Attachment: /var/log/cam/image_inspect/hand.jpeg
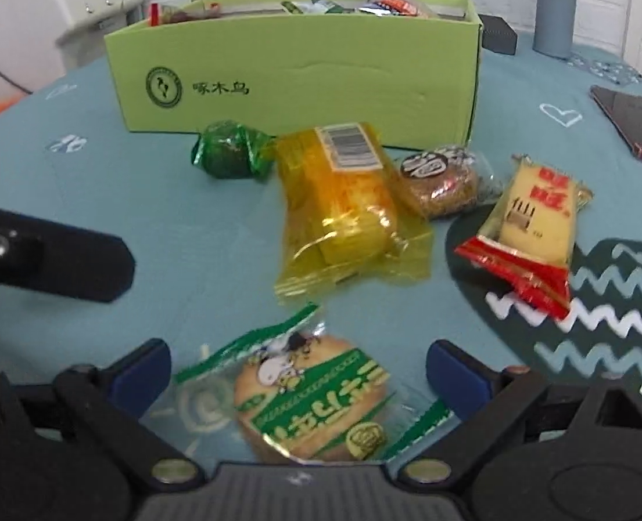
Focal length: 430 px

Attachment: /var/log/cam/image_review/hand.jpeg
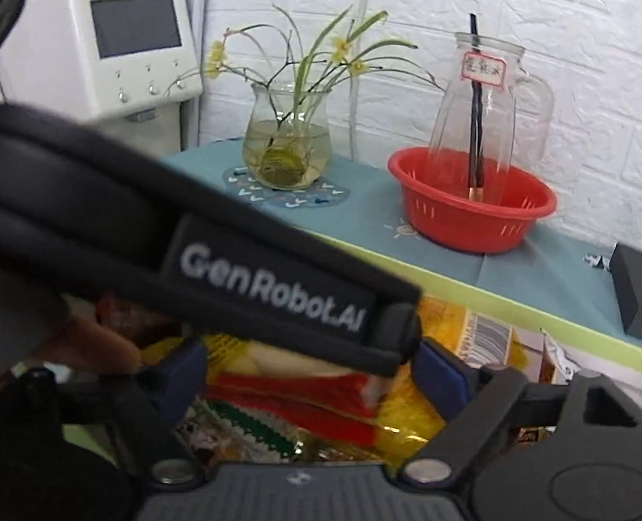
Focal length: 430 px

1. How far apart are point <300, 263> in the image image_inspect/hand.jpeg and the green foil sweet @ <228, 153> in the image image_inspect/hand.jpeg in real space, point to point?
103 millimeters
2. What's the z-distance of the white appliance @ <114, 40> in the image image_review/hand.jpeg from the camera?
519 millimeters
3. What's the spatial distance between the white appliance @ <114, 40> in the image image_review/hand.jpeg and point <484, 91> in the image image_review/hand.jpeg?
504 millimeters
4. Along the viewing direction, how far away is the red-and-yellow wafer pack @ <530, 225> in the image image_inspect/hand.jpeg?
184 millimeters
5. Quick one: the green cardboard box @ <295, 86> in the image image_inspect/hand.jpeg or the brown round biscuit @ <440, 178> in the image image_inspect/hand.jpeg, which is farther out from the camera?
the green cardboard box
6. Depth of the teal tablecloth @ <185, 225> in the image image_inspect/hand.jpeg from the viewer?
232 millimeters
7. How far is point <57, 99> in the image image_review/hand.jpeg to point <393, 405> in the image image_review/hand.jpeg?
672 millimeters
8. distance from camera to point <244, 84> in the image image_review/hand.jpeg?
658 millimeters
